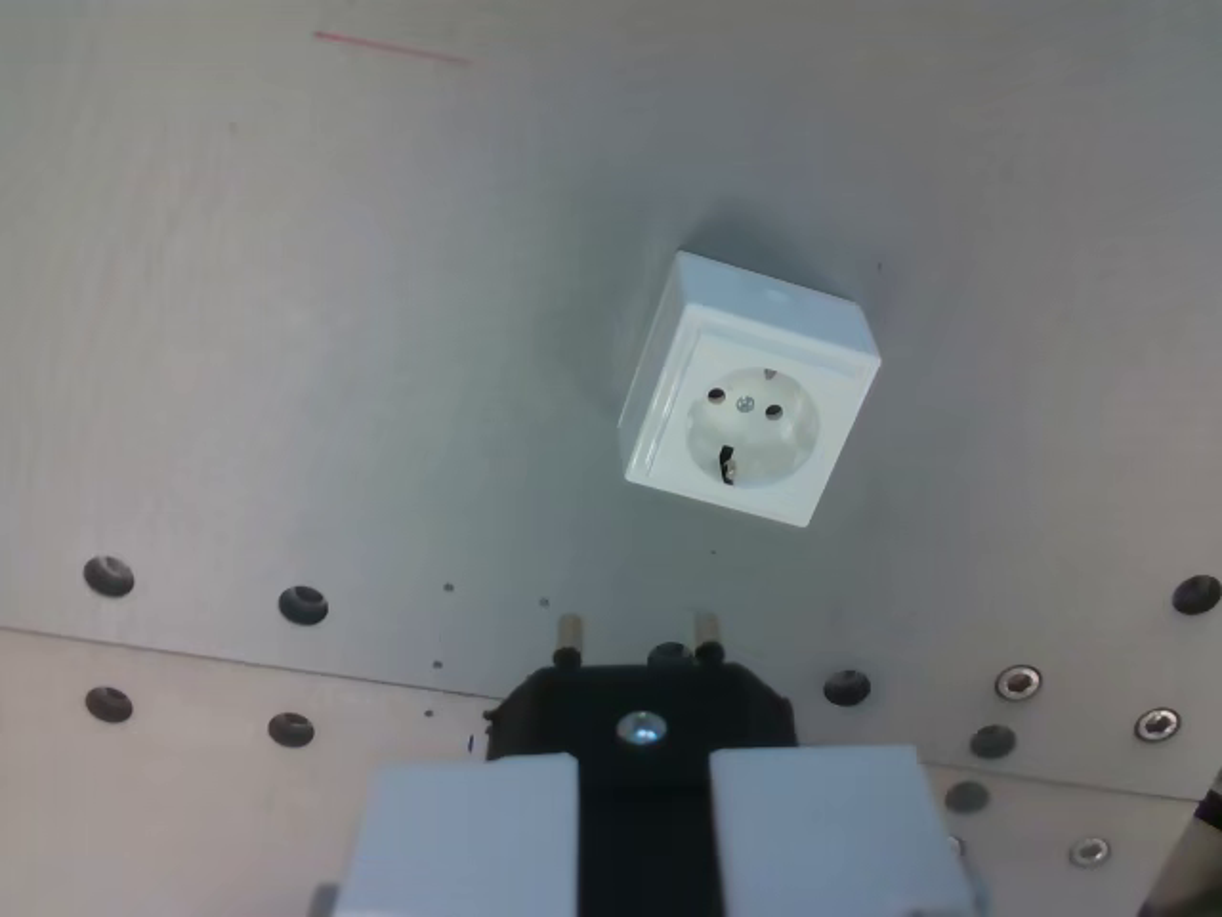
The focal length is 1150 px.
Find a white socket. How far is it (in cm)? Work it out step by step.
Pixel: (757, 367)
Opposite edges: (716, 502), (782, 283)
Size in pixels = √((782 - 716)² + (502 - 283)²) = 229 px
Actual size ≈ 7.2 cm
Depth = focal length × actual size / size in pixels = 1150 × 7.2 / 229 = 36.2 cm
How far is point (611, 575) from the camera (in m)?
0.426
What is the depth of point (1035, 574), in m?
0.427
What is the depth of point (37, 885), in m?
0.498
